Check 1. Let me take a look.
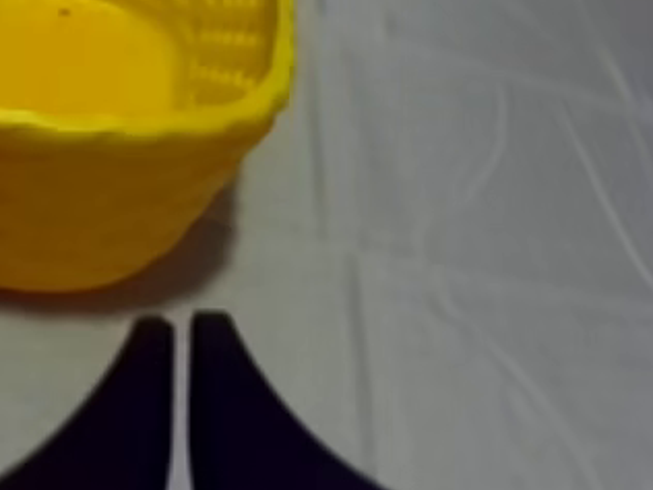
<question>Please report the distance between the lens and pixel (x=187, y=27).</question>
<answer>approximately 38.9 centimetres</answer>
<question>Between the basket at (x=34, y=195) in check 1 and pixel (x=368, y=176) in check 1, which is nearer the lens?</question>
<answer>the basket at (x=34, y=195) in check 1</answer>
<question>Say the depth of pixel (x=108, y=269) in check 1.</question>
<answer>approximately 27.9 centimetres</answer>
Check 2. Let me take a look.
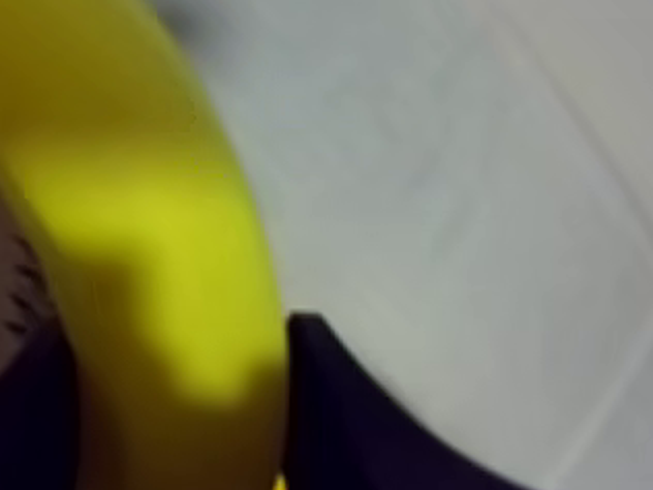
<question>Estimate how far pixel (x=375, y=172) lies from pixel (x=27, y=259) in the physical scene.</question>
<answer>approximately 17.2 centimetres</answer>
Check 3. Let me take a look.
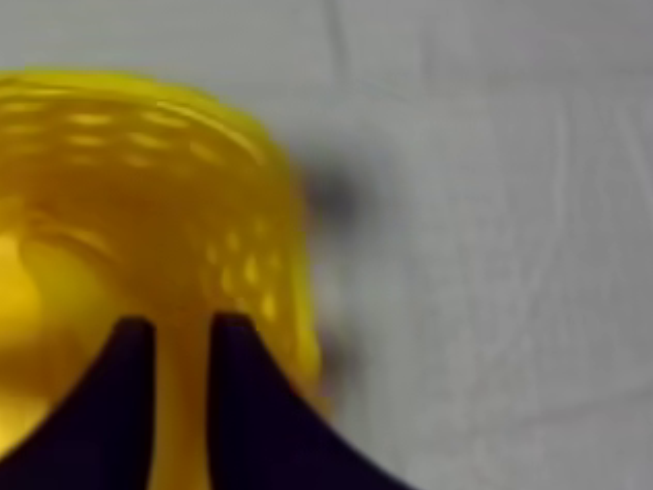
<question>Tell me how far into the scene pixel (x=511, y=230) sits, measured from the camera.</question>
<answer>approximately 39.2 centimetres</answer>
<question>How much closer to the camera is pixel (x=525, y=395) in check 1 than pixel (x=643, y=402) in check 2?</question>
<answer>14.4 centimetres</answer>
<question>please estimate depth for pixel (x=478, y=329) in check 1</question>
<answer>approximately 36.2 centimetres</answer>
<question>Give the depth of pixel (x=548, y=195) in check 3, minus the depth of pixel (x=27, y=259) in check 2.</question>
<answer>9.1 centimetres</answer>
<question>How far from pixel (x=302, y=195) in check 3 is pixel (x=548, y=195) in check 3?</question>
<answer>approximately 12.9 centimetres</answer>
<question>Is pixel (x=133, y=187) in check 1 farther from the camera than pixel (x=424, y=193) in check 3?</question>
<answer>nope</answer>
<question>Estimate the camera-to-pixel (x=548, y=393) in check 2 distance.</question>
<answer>approximately 45.0 centimetres</answer>
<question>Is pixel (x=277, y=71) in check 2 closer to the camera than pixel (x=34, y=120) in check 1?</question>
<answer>nope</answer>
